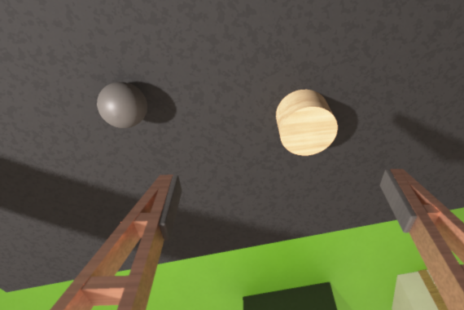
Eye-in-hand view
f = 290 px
**Is the ball right of the gripper or left of it? Reply in plain English.**
Left, as far as I can tell.

**Along the direction of approach, how far does the cylinder lie ahead of the tips? Reply in plain English.**
Around 14.6cm forward.

**Measure the gap from the fingertips to the spot at (148, 178). Reply in plain English.**
The gap is 26.8cm.

**Give the straight-line distance between the spot at (133, 81) and the tool tip. Reply in plain English.**
I'd put it at 21.5cm.

**Before grasping the cylinder, does the gripper need to go left? Return a boolean.**
false

